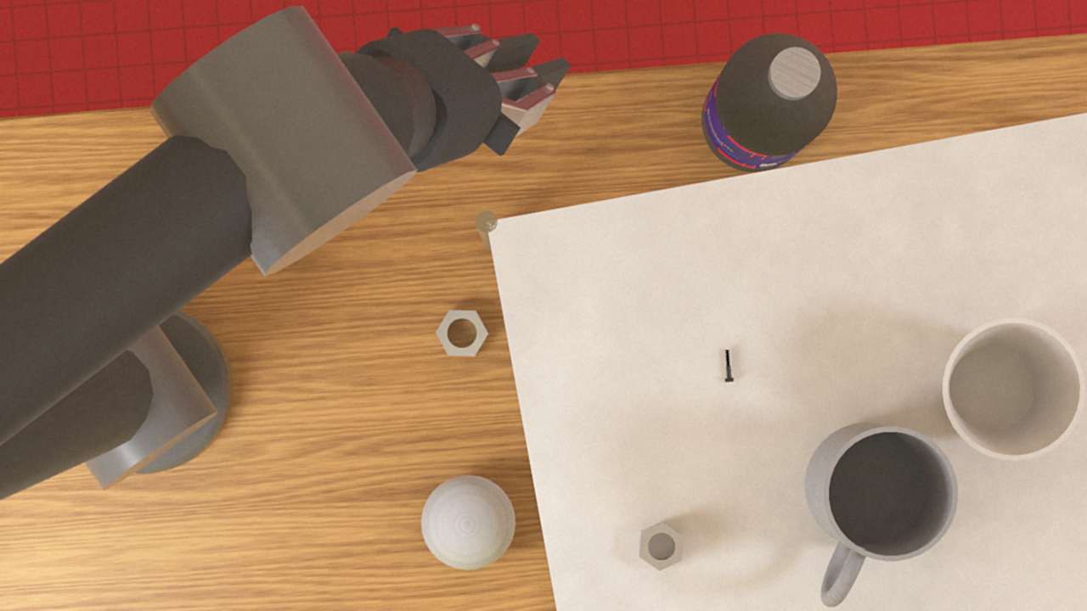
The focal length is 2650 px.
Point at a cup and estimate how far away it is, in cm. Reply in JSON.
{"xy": [1013, 389], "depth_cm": 160.6}
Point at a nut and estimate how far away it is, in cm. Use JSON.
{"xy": [445, 327], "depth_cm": 186.2}
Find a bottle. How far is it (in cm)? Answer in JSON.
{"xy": [768, 103], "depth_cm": 164.5}
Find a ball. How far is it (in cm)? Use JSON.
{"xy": [468, 522], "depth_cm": 181.0}
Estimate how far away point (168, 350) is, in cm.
172.3
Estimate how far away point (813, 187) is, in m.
1.612
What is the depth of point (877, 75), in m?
1.883
